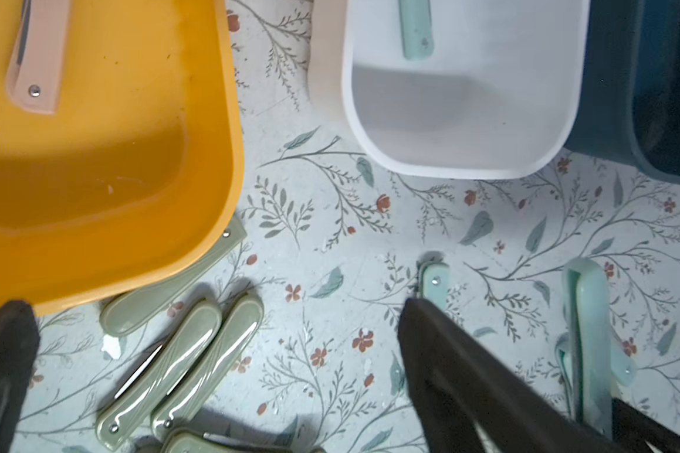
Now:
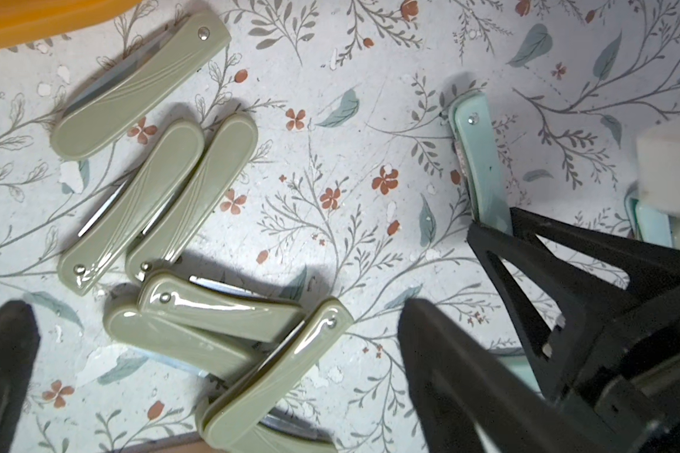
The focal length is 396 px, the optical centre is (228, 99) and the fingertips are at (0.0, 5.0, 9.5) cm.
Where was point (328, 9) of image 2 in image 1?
[321, 205]
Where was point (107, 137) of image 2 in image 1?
[145, 318]
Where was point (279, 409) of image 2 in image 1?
out of view
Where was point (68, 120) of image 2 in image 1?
[117, 304]
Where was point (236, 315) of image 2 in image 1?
out of view
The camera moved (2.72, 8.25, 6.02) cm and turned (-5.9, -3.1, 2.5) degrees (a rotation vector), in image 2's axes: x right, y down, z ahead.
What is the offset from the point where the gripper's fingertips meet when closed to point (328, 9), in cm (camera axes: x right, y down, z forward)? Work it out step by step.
Match in image 1: (321, 205)
Lens distortion: small, but non-square pixels can throw off triangulation
Estimated depth ~ 21.1 cm
Right of the camera ~ 5.3 cm
Down from the camera ~ -4.5 cm
From the fingertips = (right, down, depth) - fingertips = (5.3, -4.5, 21.1) - (0.0, 5.0, 9.5) = (5.3, -9.5, 11.6) cm
Is that point where the fingertips would close? no
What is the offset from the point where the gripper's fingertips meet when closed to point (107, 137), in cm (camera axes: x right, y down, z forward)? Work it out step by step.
Match in image 1: (145, 318)
Lens distortion: small, but non-square pixels can throw off triangulation
Estimated depth ~ 19.1 cm
Right of the camera = (x - centre x) * depth / focal length = (107 - 228) * 19.1 / 396 = -5.8 cm
Down from the camera = (y - centre y) * depth / focal length = (137 - 99) * 19.1 / 396 = 1.8 cm
From the fingertips = (right, down, depth) - fingertips = (-5.8, 1.8, 19.1) - (0.0, 5.0, 9.5) = (-5.8, -3.2, 9.6) cm
Is that point where the fingertips would close? no
